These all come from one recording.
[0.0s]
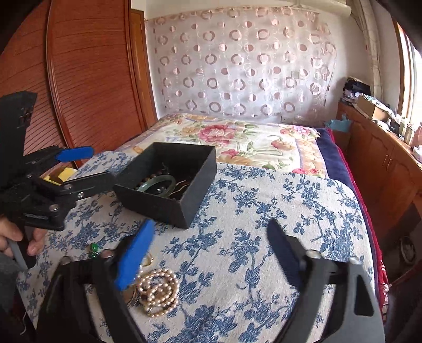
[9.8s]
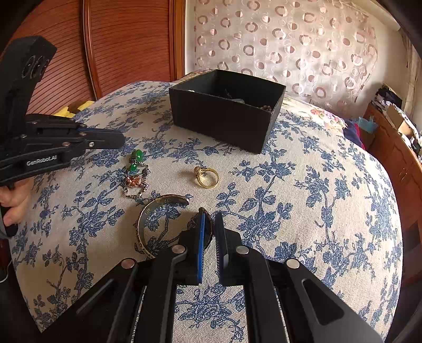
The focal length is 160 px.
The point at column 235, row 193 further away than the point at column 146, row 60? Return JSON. {"value": false}
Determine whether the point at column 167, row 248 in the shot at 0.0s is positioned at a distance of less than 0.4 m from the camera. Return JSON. {"value": true}
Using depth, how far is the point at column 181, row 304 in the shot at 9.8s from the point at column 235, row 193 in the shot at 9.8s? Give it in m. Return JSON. {"value_m": 0.11}
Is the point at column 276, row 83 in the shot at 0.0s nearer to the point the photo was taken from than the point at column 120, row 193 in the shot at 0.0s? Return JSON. {"value": false}
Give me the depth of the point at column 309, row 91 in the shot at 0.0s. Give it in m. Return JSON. {"value_m": 1.44}
